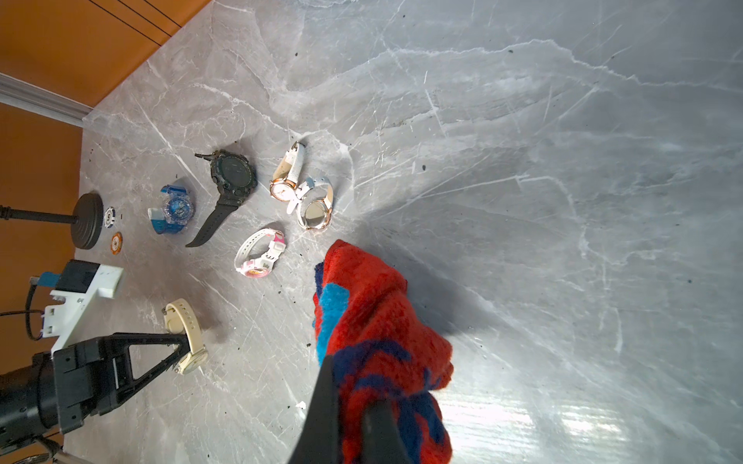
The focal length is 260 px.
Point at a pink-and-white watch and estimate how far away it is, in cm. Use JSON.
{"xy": [254, 268], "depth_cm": 29.3}
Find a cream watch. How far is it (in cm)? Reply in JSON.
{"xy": [285, 181], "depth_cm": 29.3}
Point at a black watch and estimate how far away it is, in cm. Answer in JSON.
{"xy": [233, 174], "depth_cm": 31.5}
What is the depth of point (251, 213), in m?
0.35
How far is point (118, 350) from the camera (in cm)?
26.9
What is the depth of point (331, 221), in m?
0.29
